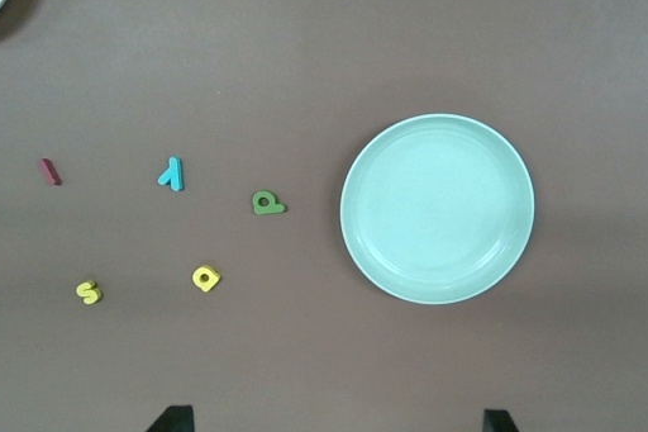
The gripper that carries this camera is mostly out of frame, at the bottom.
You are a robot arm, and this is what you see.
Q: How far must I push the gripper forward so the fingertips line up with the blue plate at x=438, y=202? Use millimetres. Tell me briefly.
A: About 364mm.
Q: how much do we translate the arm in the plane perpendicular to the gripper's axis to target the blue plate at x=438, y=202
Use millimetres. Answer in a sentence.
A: Go 81mm to the right and 60mm up.
